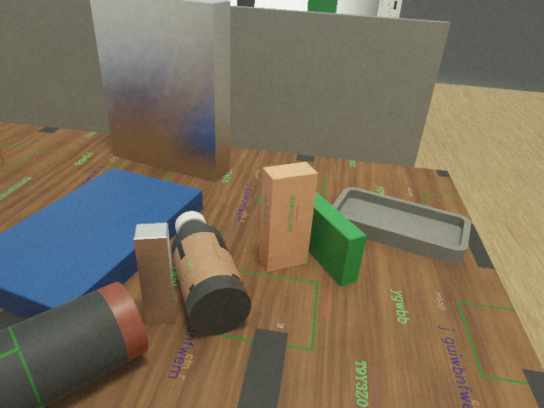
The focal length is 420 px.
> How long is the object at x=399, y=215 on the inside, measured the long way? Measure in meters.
0.133m.
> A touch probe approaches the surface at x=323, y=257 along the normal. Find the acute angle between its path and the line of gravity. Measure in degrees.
90°.
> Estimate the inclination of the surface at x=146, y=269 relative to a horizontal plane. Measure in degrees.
90°.
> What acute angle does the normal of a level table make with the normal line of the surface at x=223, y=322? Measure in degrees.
90°.
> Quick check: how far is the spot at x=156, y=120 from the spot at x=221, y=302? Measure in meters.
0.309m.
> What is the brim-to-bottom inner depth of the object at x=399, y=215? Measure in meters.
0.011m.
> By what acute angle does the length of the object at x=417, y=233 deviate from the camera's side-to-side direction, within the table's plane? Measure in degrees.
26°.
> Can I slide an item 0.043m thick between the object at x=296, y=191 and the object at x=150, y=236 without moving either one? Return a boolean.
True
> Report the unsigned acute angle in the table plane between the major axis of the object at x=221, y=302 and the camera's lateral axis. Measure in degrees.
70°.
